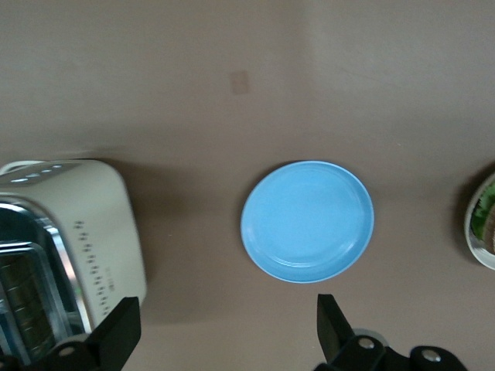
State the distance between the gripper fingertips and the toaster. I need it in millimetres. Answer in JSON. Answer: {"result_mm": 199}
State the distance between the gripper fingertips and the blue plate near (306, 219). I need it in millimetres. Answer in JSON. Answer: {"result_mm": 315}
